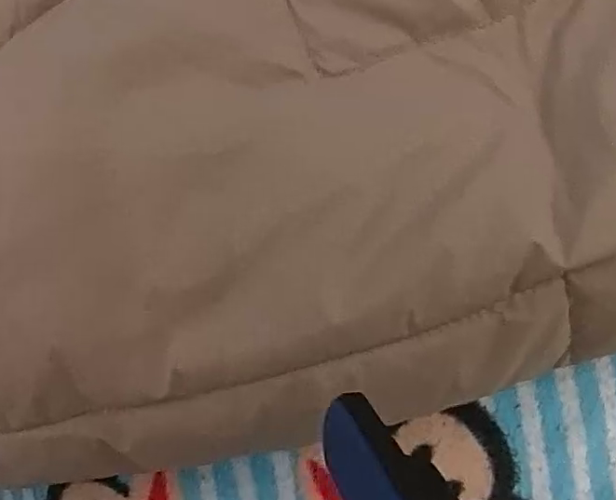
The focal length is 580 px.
1. Along the viewing direction, how far away is the spot at pixel x=477, y=350? (Unit: millimetres) No need to be exact.
137
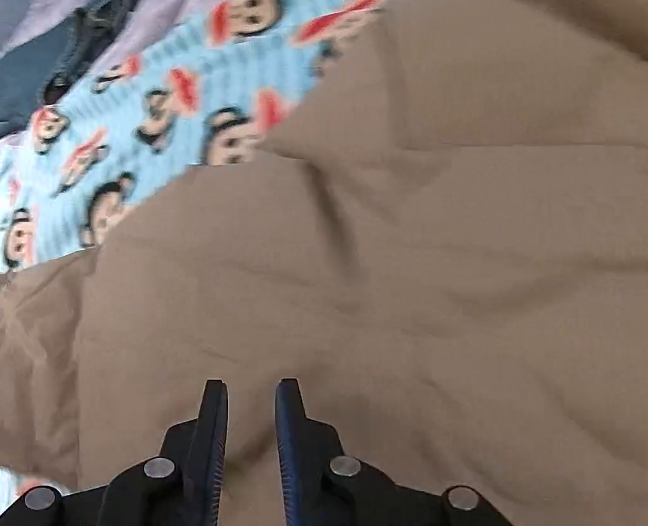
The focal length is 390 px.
2. Along the viewing direction, how far away is the spot at pixel x=123, y=395? (Unit: millimetres) No need to be exact.
161
